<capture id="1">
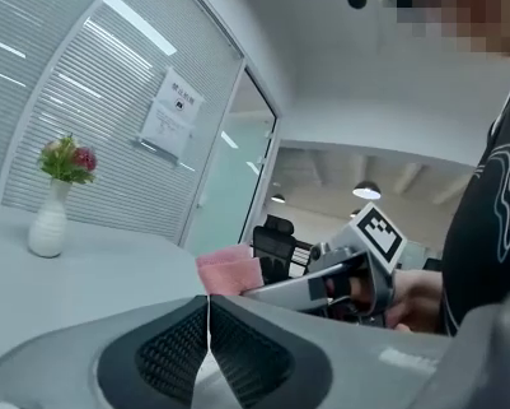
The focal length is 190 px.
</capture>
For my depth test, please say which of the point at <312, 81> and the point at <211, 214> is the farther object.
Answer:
point at <312, 81>
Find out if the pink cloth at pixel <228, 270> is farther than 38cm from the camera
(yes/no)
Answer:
No.
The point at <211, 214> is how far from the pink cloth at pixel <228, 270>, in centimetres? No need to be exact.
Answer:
159
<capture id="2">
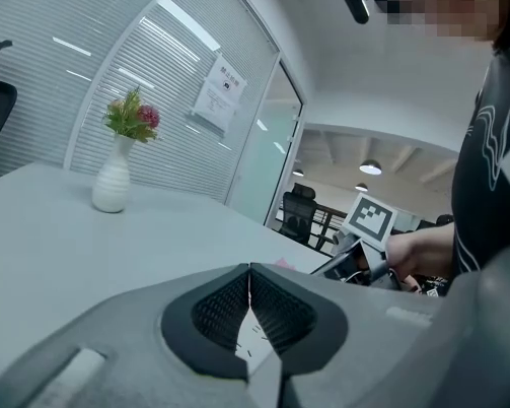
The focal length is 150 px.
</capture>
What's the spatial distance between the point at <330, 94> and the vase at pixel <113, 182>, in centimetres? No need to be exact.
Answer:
303
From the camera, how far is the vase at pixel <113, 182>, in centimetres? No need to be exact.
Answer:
30
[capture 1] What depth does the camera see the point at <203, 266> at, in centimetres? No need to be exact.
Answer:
16
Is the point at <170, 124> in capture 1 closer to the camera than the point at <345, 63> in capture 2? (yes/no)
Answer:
Yes.
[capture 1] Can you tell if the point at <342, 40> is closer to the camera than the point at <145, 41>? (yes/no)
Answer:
No.
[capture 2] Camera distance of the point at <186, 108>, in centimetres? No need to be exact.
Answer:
80
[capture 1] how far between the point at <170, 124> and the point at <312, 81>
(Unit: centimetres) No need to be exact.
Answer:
254
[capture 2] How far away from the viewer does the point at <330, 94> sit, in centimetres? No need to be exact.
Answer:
209
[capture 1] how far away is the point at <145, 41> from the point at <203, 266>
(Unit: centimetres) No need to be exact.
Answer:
129
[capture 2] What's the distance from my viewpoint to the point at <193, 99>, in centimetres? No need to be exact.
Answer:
81
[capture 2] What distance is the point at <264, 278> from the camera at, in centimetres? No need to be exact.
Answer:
9
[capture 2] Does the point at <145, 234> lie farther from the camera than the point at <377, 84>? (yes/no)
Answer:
No.
